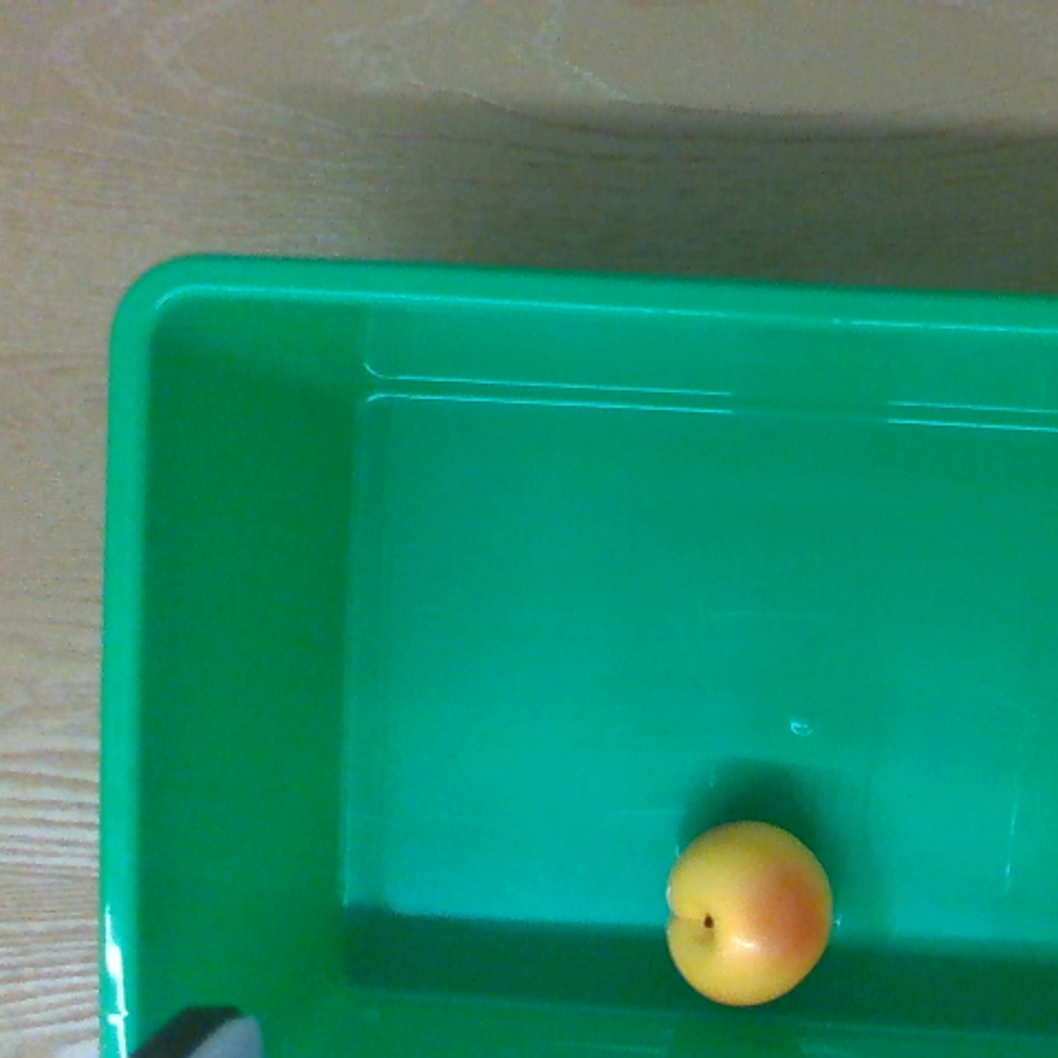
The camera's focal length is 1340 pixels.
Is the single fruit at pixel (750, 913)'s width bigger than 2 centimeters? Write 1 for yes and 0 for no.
1

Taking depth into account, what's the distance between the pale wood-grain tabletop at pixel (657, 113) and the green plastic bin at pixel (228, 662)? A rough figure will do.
24 centimeters

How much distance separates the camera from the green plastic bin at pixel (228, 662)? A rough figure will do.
43 centimeters

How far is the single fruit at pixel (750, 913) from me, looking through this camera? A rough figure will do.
46 centimeters

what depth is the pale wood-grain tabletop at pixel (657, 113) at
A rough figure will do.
49 centimeters

